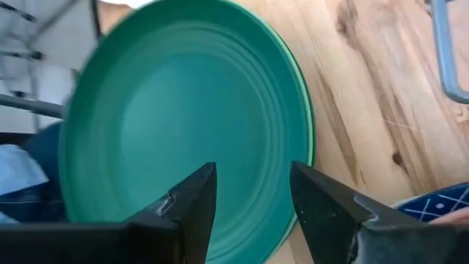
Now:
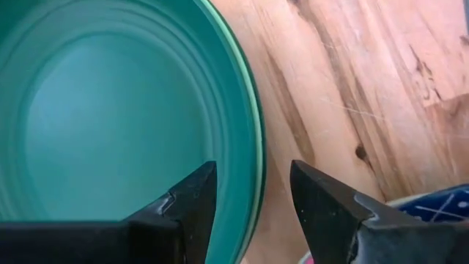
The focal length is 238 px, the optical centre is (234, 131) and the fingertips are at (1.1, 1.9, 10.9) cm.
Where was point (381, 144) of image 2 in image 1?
[416, 152]
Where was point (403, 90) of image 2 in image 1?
[438, 107]
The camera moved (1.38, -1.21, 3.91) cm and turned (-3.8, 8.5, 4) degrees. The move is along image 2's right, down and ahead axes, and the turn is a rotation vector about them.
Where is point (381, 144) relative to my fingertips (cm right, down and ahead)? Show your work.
Same point in image 1: (416, 152)
Lens distortion: small
Corrected for the turn = (416, 152) rotated by (3.8, -8.5, -4) degrees = (366, 125)
Shift in y = 125 − 144 = -19 px
Pixels from centre = 125 − 131 = -6 px
Depth = (focal length × move down − pixels from centre × move ahead) / shift = (238 × (-1.21) − (-6) × 3.91) / (-19) = (-287.98 − (-23.46)) / (-19) = -264.52 / (-19) = 13.9 cm
Right of the camera = (x − centre x) × depth / focal length = (381 − 234) × 13.9 / 238 = 8.6 cm
Down from the camera = (y − centre y) × depth / focal length = (144 − 131) × 13.9 / 238 = 0.8 cm
Offset = (right, down, depth) − fingertips = (8.6, 0.8, 13.9) − (1.1, 1.9, 10.9) = (7.5, -1.1, 3.0) cm
Between the fingers? no
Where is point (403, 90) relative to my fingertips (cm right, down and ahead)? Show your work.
Same point in image 1: (438, 107)
Lens distortion: small
Corrected for the turn = (438, 107) rotated by (3.8, -8.5, -4) degrees = (383, 83)
Shift in x = 383 − 403 = -20 px
Pixels from centre = 383 − 234 = 149 px
Depth = (focal length × move right − pixels from centre × move ahead) / shift = (238 × 1.38 − 149 × 3.91) / (-20) = (328.44 − 582.59) / (-20) = -254.15 / (-20) = 12.7 cm
Right of the camera = (x − centre x) × depth / focal length = (403 − 234) × 12.7 / 238 = 9.0 cm
Down from the camera = (y − centre y) × depth / focal length = (90 − 131) × 12.7 / 238 = -2.2 cm
Offset = (right, down, depth) − fingertips = (9.0, -2.2, 12.7) − (1.1, 1.9, 10.9) = (7.9, -4.1, 1.8) cm
Between the fingers? no
